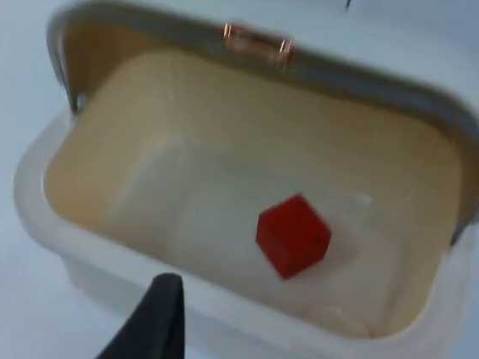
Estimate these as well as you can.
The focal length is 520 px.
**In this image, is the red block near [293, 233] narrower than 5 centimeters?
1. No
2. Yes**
1

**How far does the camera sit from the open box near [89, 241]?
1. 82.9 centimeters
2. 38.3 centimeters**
2

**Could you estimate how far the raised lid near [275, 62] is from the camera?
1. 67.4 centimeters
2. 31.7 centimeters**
2

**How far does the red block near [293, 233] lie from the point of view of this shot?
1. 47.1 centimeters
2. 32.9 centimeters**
1

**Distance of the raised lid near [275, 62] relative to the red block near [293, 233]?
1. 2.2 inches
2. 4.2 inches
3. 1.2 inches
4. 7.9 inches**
4

